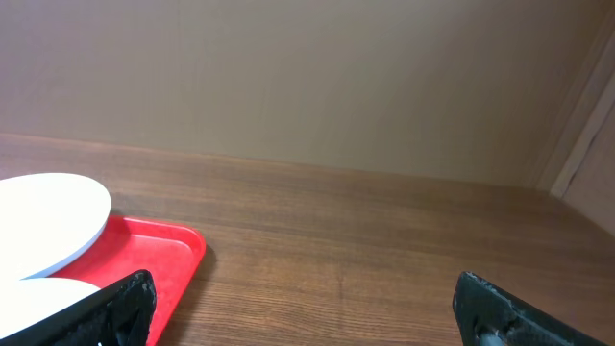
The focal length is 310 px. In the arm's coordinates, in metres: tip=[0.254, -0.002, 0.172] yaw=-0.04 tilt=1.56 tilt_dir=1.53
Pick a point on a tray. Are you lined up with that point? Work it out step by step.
Tray: pixel (169, 252)
Where the gripper would land if lowered straight down: below the image
Gap right in the image: about -0.137 m
Gap up in the image: about 0.211 m
Image right, in the arm's axes = (cos(yaw), sin(yaw)) = (cos(-0.04), sin(-0.04)) = (0.999, -0.040)
Image up, in the arm's axes = (-sin(yaw), cos(yaw)) = (0.040, 0.999)
Move = gap right * image right + gap up * image up = -0.137 * (0.999, -0.040) + 0.211 * (0.040, 0.999) = (-0.128, 0.216) m
New position = tip + move = (0.254, -0.002) + (-0.128, 0.216) = (0.126, 0.214) m
Distance to move = sqrt((-0.128)^2 + 0.216^2) = 0.251 m
Lined up (within 0.02 m)? 0.251 >= 0.02, so no
